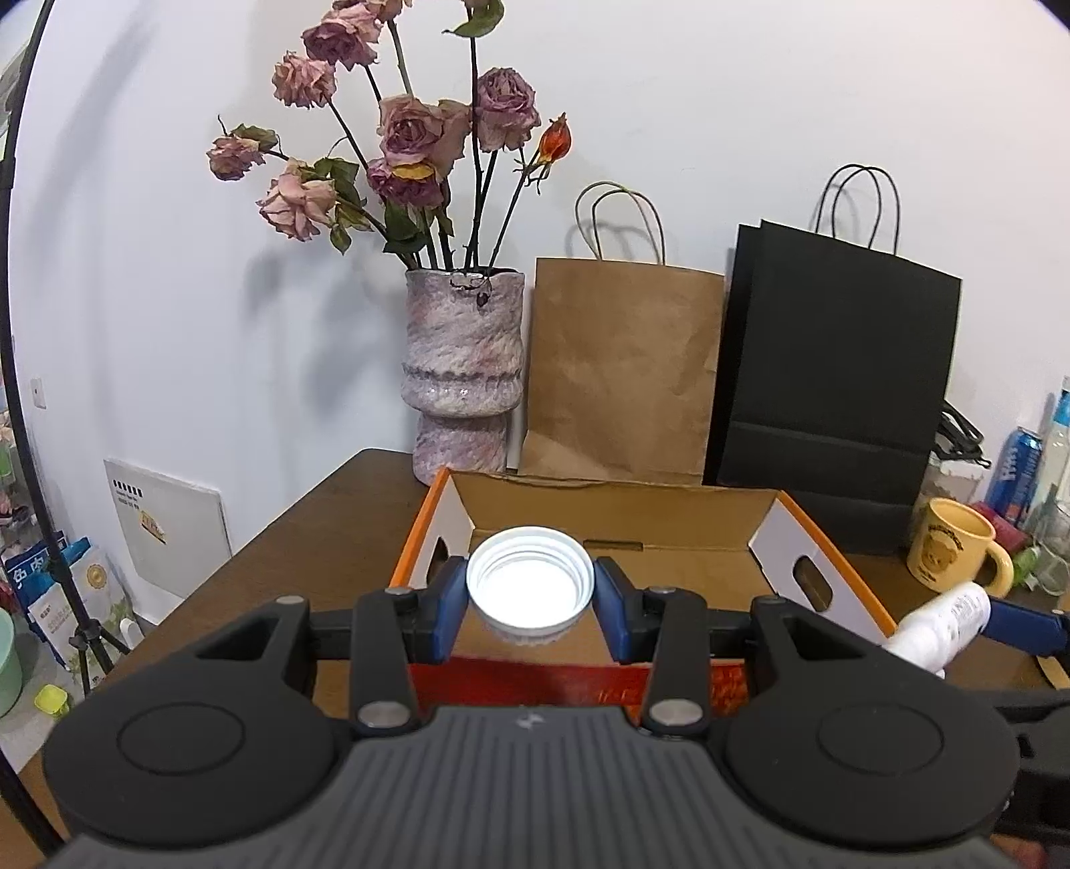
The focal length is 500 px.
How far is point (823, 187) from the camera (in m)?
0.453
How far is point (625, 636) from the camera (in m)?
0.101
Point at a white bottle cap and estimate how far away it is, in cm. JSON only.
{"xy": [529, 577], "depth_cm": 14.4}
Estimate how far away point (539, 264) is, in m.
0.524
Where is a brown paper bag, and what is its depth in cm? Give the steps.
Location: (622, 345)
Edge pixels: (531, 324), (718, 344)
Size in the image = √((718 − 531)² + (344 − 324)²) = 188 px
Physical size ≈ 20.5 cm
Distance = focal length × physical size / size in the image = 500 × 20.5 / 188 = 54.5 cm
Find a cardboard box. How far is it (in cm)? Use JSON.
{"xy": [733, 547], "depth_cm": 47.1}
